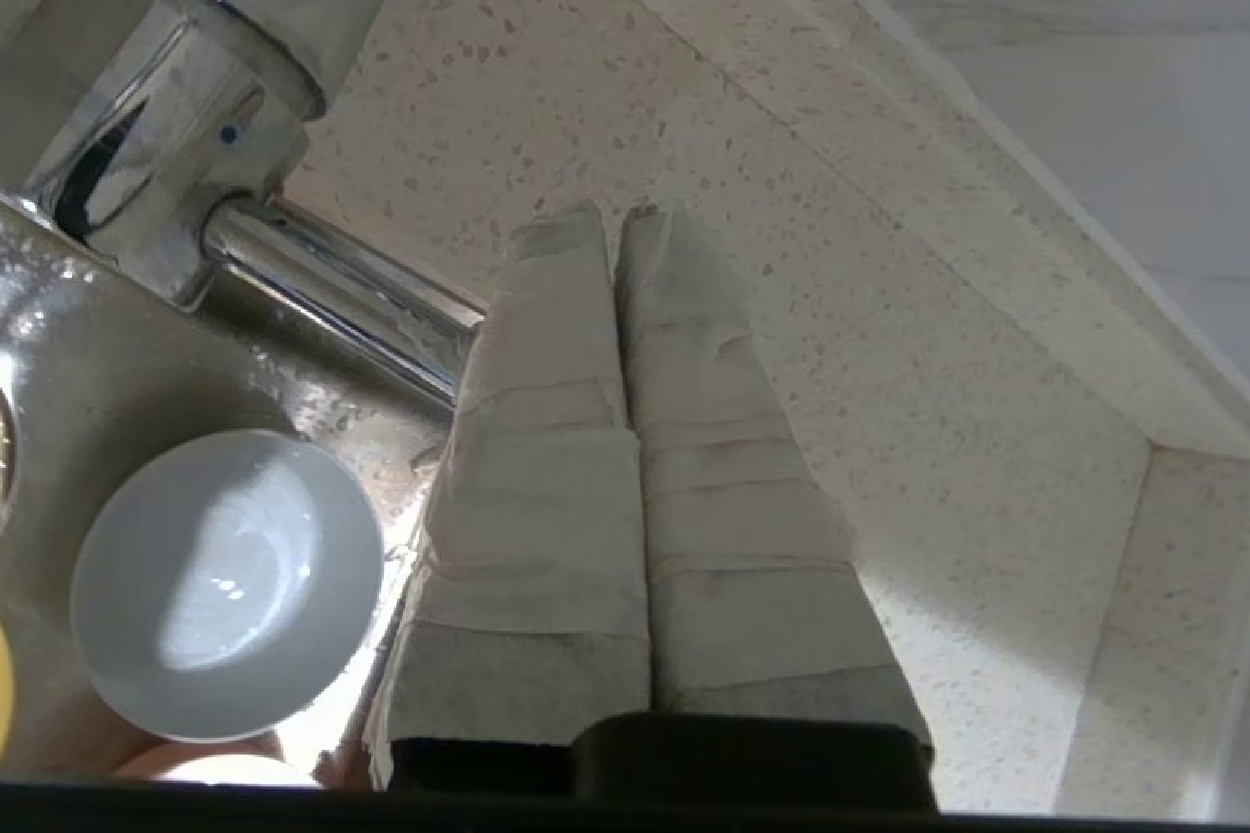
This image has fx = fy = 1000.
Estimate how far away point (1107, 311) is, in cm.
30.6
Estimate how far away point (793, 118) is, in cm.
26.4
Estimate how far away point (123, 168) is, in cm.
12.3
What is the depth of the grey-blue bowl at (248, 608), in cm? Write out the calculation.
Actual size ≈ 11.5 cm
Opposite edges: (123, 482), (326, 686)
Apparent size = √((326 − 123)² + (686 − 482)²) = 288 px
Distance = focal length × actual size / apparent size = 1000 × 11.5 / 288 = 39.9 cm
